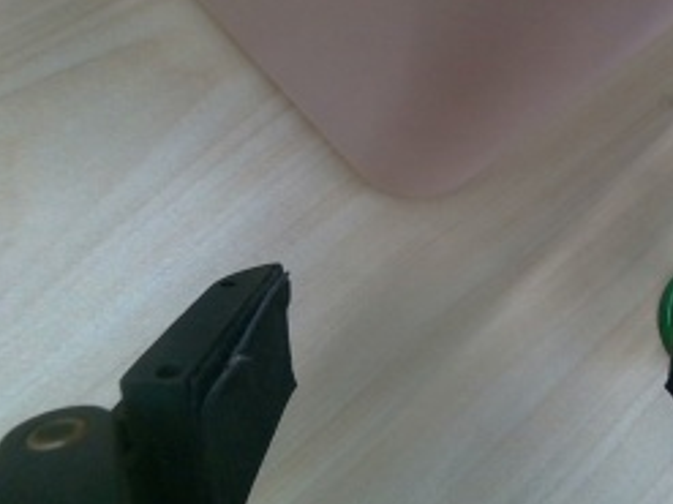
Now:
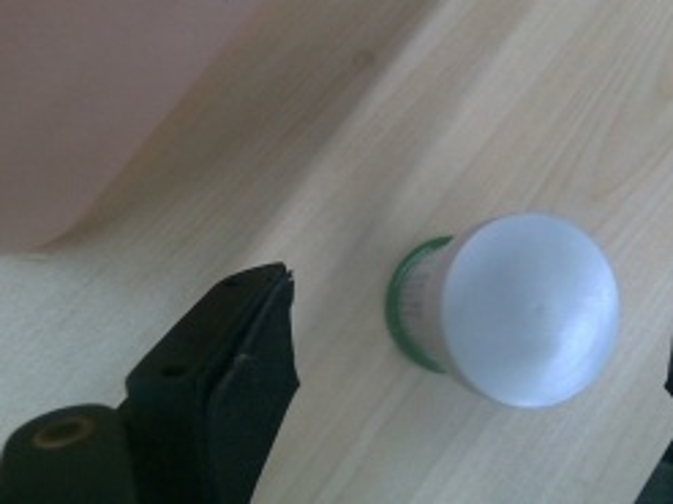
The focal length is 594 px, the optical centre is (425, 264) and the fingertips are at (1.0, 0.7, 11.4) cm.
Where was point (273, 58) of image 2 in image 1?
[601, 87]
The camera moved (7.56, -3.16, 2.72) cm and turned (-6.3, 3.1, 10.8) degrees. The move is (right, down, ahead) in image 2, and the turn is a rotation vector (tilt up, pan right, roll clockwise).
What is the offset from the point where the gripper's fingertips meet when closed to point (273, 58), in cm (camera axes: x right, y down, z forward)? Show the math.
Same point in image 1: (601, 87)
Lens distortion: small
Corrected for the turn = (601, 87) rotated by (6.3, -3.1, -10.8) degrees = (530, -12)
Parallax in x = 530 − 273 = 257 px
Pixels from centre = 530 − 425 = 105 px
Depth = (focal length × move right − pixels from centre × move ahead) ÷ parallax = (594 × 7.56 − 105 × 2.72) ÷ 257 = (4490.64 − 285.6) ÷ 257 = 4205.04 ÷ 257 = 16.4 cm
Right of the camera = (x − centre x) × depth ÷ focal length = (273 − 425) × 16.4 ÷ 594 = -4.2 cm
Down from the camera = (y − centre y) × depth ÷ focal length = (58 − 264) × 16.4 ÷ 594 = -5.7 cm
Offset = (right, down, depth) − fingertips = (-4.2, -5.7, 16.4) − (1.0, 0.7, 11.4) = (-5.2, -6.4, 5.0) cm
Would closing now pinch that exact spot? no
